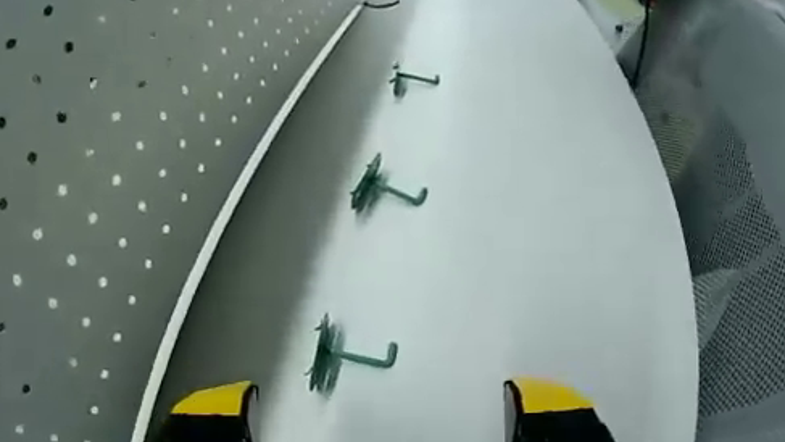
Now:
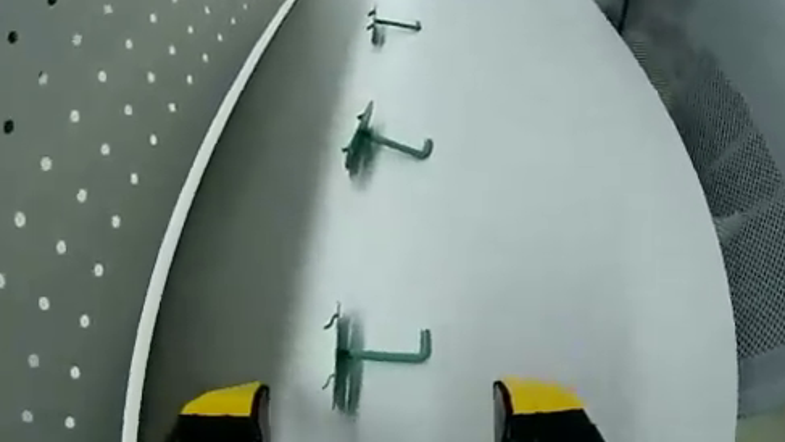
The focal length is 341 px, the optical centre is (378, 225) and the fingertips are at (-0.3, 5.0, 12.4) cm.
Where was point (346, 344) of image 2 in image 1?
[330, 344]
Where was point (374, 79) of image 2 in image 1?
[391, 129]
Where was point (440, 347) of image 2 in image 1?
[405, 358]
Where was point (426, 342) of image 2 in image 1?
[392, 353]
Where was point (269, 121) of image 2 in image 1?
[294, 164]
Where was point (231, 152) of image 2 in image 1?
[255, 199]
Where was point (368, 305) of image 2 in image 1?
[353, 318]
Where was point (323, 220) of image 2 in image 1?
[329, 248]
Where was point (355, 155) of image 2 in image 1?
[361, 198]
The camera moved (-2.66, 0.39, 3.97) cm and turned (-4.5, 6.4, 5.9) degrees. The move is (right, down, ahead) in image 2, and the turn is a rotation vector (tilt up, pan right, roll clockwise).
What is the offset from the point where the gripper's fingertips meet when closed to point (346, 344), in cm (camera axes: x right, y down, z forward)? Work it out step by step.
Match in image 1: (330, 344)
Lens distortion: small
Without the rotation = (330, 344) rotated by (4.5, -6.4, -5.9) degrees = (303, 323)
Shift in x = 303 - 346 = -43 px
Pixels from centre = 303 - 378 = -75 px
Depth = (focal length × move right - pixels from centre × move ahead) / shift = (341 × (-2.66) - (-75) × 3.97) / (-43) = (-907.06 - (-297.75)) / (-43) = -609.31 / (-43) = 14.2 cm
Right of the camera ≈ -1.4 cm
Down from the camera ≈ 5.2 cm
Offset = (right, down, depth) - fingertips = (-1.4, 5.2, 14.2) - (-0.3, 5.0, 12.4) = (-1.1, 0.2, 1.8) cm
Between the fingers? no
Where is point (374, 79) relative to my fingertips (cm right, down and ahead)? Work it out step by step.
Match in image 1: (391, 129)
Lens distortion: small
Without the rotation = (391, 129) rotated by (4.5, -6.4, -5.9) degrees = (341, 100)
Shift in x = 341 - 374 = -33 px
Pixels from centre = 341 - 378 = -37 px
Depth = (focal length × move right - pixels from centre × move ahead) / shift = (341 × (-2.66) - (-37) × 3.97) / (-33) = (-907.06 - (-146.89)) / (-33) = -760.17 / (-33) = 23.0 cm
Right of the camera ≈ -0.3 cm
Down from the camera ≈ -10.5 cm
Offset = (right, down, depth) - fingertips = (-0.3, -10.5, 23.0) - (-0.3, 5.0, 12.4) = (0.0, -15.5, 10.6) cm
Between the fingers? no
